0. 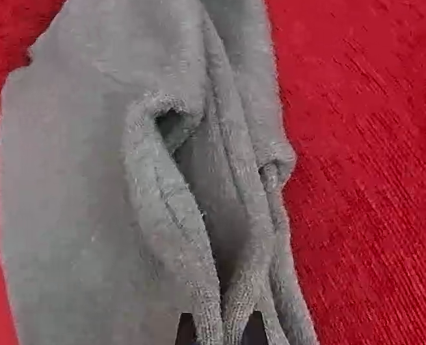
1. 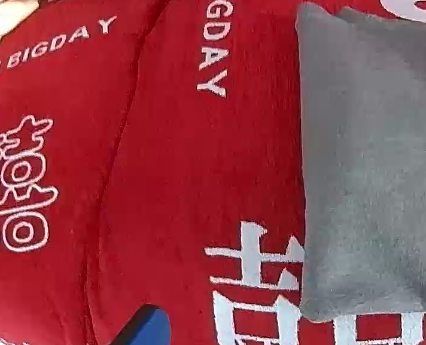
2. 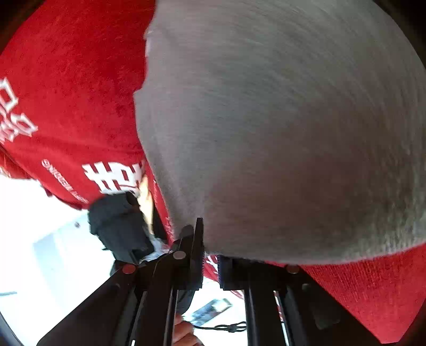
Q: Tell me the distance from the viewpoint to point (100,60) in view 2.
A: about 0.161 m
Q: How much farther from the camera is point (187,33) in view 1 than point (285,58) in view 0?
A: 0.262 m
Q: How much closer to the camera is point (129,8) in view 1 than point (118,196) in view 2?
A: 0.225 m
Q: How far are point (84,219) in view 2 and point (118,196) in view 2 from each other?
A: about 1.854 m
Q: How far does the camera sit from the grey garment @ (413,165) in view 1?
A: about 0.247 m
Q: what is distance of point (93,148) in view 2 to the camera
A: about 0.377 m
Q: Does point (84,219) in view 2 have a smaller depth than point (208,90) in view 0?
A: nope
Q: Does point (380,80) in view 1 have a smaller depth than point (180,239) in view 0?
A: nope
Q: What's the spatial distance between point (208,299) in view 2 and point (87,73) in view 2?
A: about 3.322 m
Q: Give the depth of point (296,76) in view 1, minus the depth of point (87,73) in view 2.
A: 0.188 m
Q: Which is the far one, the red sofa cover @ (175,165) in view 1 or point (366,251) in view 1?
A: the red sofa cover @ (175,165) in view 1
